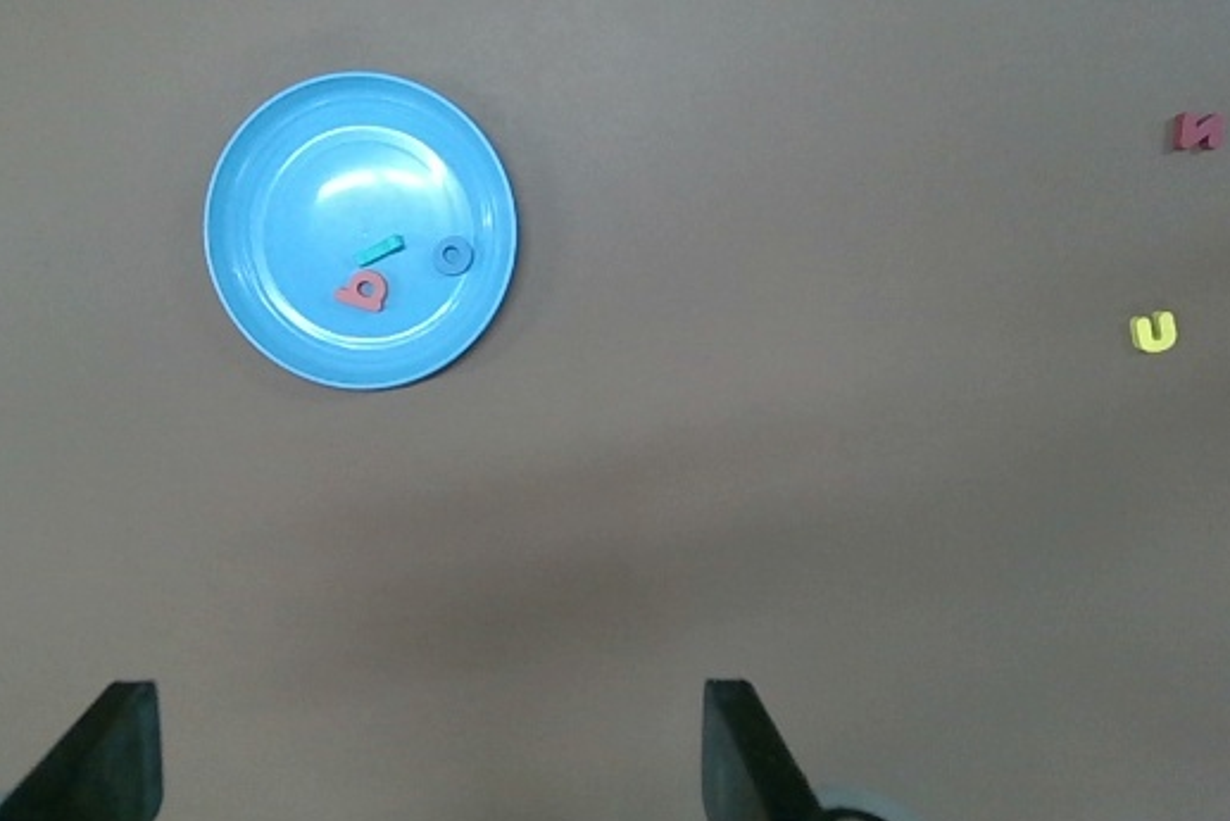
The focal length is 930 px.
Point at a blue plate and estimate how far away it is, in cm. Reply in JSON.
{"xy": [360, 160], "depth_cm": 59.4}
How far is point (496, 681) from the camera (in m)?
0.634
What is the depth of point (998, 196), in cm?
58.1
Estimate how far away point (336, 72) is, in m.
0.592
